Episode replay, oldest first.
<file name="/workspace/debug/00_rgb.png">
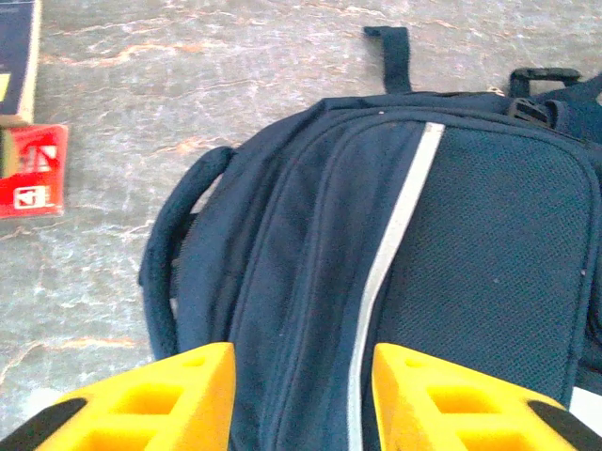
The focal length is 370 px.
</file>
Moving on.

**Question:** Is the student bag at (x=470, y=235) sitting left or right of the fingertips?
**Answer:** Right.

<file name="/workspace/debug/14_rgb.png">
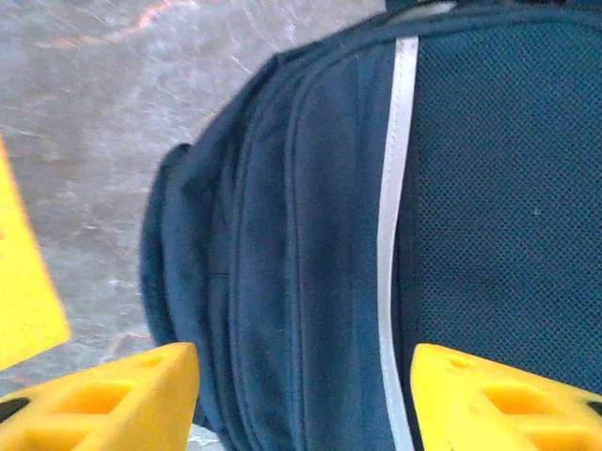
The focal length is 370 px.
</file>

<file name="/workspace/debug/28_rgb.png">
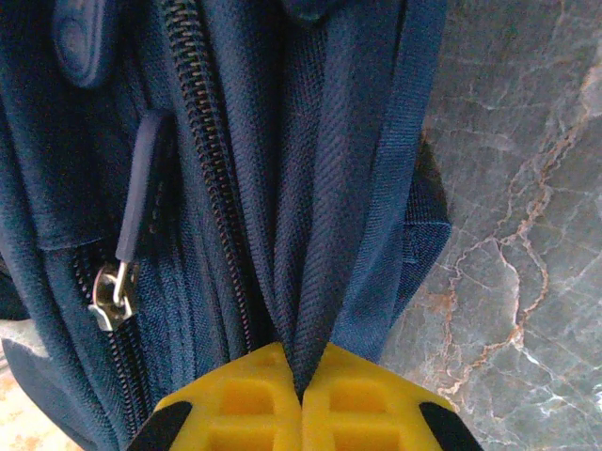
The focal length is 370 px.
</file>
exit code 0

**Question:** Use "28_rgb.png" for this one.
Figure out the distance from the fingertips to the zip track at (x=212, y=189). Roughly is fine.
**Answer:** 5 cm.

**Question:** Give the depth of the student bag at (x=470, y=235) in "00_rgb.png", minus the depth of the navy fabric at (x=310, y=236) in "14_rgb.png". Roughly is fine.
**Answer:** 3 cm.

